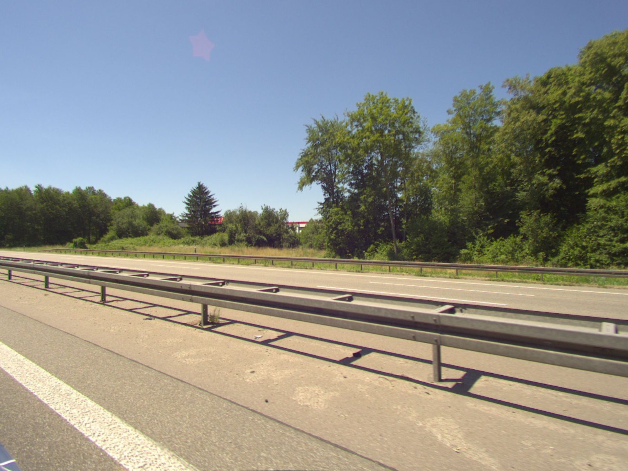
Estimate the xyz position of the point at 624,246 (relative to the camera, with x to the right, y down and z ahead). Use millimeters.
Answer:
(22449, 788, 30133)

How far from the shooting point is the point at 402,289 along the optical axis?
13.8 m

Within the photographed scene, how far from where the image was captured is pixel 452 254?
38.6 meters

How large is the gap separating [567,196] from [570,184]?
119 centimetres

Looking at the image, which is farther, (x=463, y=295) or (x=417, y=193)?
(x=417, y=193)

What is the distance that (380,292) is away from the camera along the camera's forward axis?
40.7 feet

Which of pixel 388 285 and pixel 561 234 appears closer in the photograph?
pixel 388 285

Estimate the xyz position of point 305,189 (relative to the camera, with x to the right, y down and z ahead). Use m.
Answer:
(-1.14, -5.76, 50.31)

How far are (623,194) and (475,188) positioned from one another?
11603mm

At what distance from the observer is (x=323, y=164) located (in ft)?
163

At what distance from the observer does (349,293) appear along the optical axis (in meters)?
11.7

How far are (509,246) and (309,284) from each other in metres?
27.1

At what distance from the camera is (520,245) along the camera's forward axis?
37.1 m

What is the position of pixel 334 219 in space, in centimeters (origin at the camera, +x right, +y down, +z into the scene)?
(238, -176, 4488)

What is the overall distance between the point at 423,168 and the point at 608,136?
84.1 feet

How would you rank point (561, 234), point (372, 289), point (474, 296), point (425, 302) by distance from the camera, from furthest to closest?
point (561, 234)
point (372, 289)
point (474, 296)
point (425, 302)

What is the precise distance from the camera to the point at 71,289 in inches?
445

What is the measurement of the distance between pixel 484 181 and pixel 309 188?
2021 cm

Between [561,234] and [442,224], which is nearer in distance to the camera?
[561,234]

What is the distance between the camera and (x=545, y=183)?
40.7 m

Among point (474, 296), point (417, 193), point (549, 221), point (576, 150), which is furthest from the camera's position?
point (417, 193)

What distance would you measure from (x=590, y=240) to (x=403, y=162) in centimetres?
1777

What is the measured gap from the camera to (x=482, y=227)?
4118 cm
